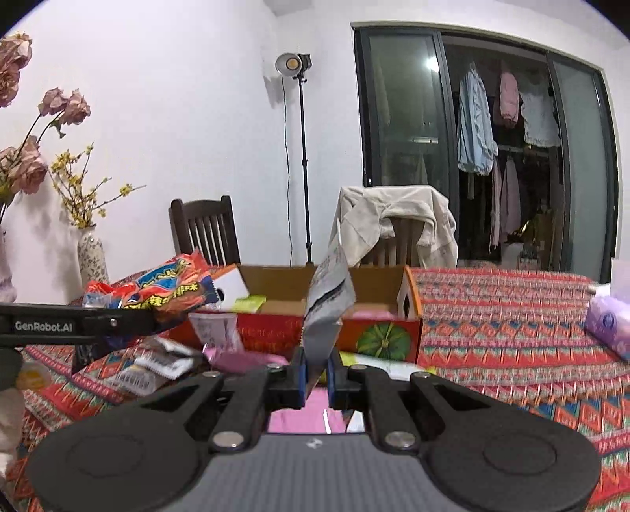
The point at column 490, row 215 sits 2.801 meters from the camera.
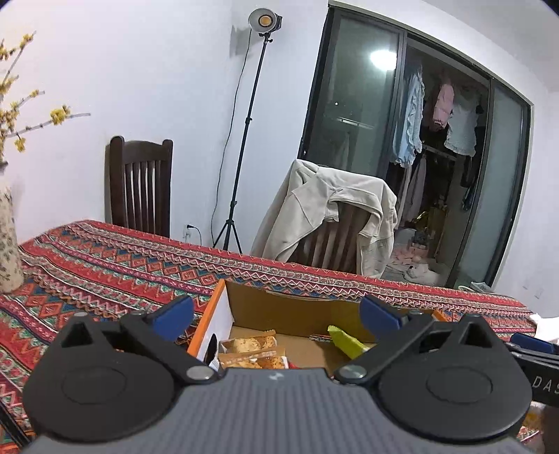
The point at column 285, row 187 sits 1.121 meters from the camera.
